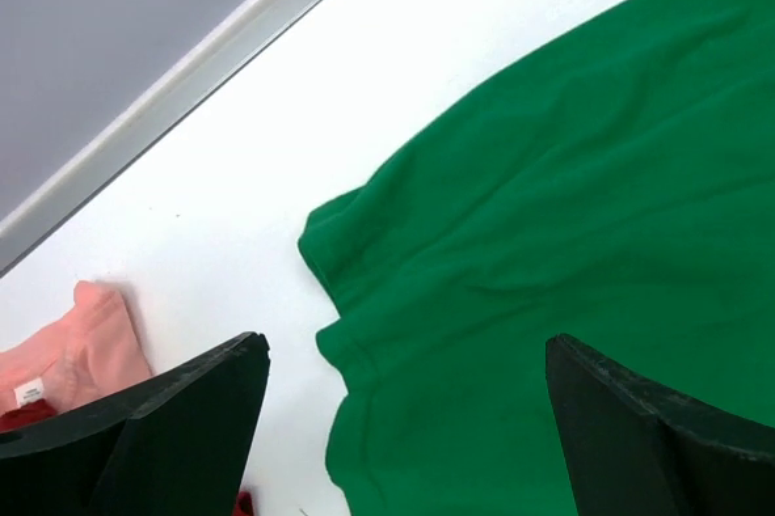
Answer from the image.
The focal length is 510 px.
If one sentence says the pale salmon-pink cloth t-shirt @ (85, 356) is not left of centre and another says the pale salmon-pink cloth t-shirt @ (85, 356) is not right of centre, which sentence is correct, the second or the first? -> the second
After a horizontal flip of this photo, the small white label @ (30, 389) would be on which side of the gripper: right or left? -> right
